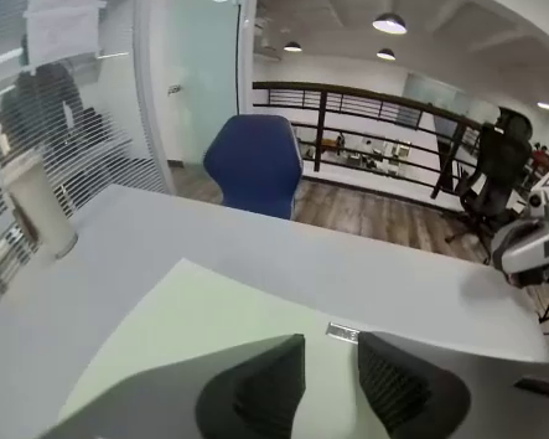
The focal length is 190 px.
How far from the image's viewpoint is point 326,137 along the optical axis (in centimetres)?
224.0

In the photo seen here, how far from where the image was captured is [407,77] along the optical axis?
3.074m

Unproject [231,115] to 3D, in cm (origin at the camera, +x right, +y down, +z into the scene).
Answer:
(-42.4, -93.9, 167.1)

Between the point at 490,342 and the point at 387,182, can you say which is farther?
the point at 387,182

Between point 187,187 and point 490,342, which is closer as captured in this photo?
point 490,342

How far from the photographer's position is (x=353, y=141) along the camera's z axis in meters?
2.143

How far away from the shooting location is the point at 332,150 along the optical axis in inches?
89.52

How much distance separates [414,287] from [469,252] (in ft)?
6.089

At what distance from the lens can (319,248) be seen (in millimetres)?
243

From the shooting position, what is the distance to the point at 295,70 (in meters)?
4.535

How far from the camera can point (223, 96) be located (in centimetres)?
151.3

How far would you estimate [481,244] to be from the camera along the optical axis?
1.156 meters

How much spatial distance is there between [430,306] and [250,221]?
10.93 inches

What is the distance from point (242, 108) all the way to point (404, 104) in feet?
5.007

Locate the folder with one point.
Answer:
[193, 328]

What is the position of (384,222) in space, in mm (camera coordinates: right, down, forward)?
(1001, 10, 1515)

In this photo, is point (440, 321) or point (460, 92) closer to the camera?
point (440, 321)

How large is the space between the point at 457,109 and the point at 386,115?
8.007 feet
